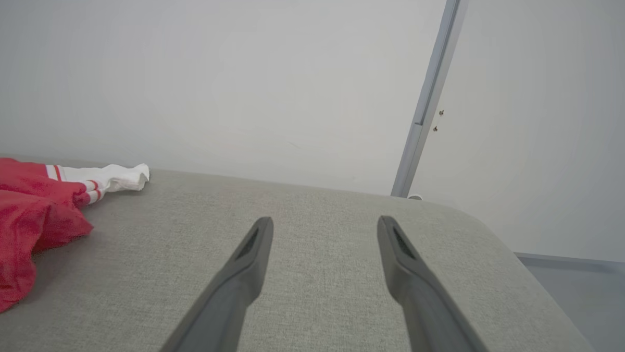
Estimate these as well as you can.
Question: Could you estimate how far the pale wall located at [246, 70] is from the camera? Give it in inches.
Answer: 19.9 inches

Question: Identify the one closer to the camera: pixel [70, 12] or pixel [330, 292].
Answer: Pixel [330, 292]

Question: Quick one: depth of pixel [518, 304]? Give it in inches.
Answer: 10.2 inches

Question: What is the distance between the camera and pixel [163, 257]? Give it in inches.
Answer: 9.7 inches

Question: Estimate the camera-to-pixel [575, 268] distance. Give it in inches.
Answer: 29.3 inches

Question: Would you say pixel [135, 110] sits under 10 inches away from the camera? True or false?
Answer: False

